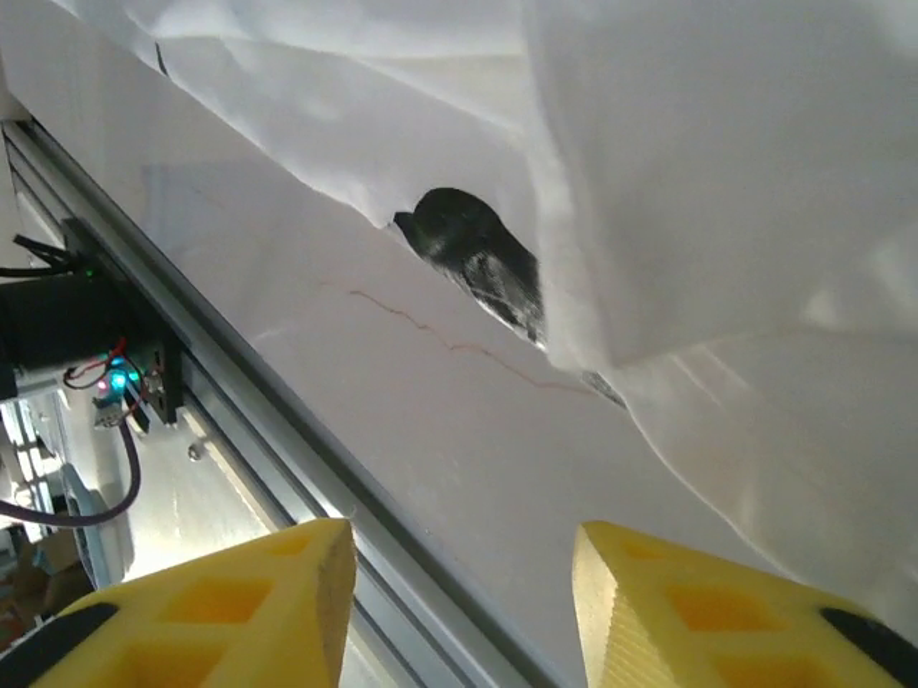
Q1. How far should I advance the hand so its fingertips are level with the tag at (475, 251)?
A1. About 67mm along the axis.

